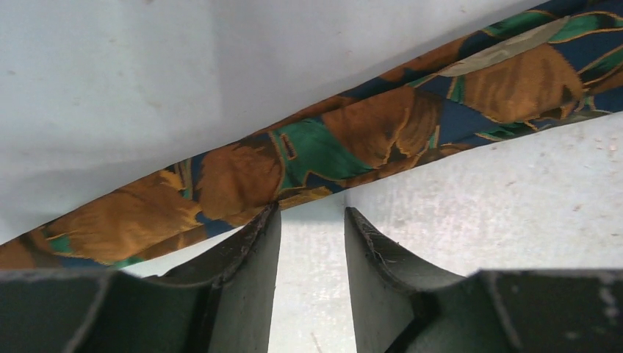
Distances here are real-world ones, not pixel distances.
distance from the spot at pixel 358,232 to the spot at pixel 400,212 is roughly 5.3 cm
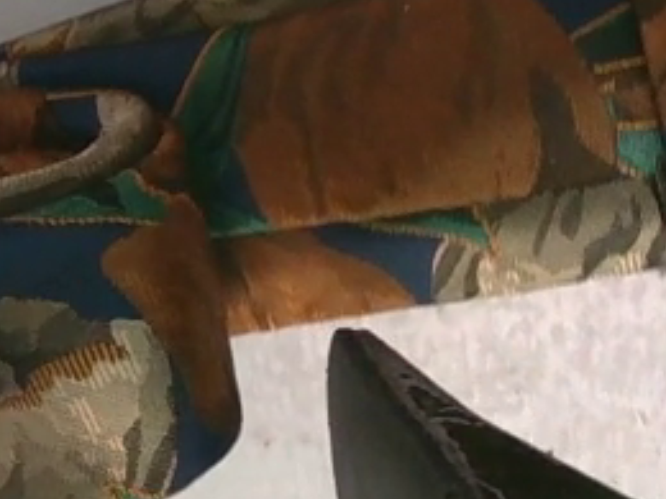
distance from the spot at pixel 511,387 to the spot at pixel 349,339 is roughly 5.7 cm
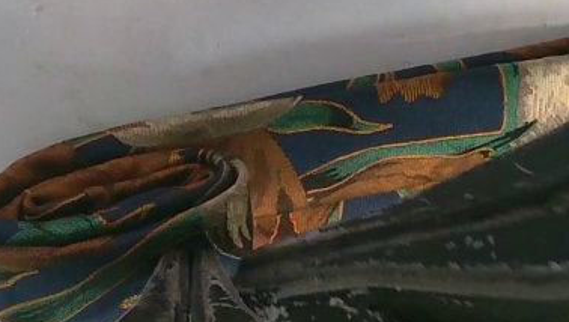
distance from the spot at pixel 346,304 to the spot at pixel 315,35 is roughly 7.8 cm
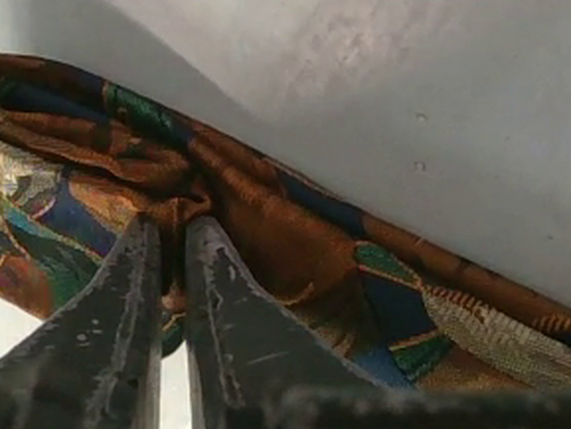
distance from the spot at pixel 26,232 to the spot at pixel 62,299 is roughly 1.4 cm
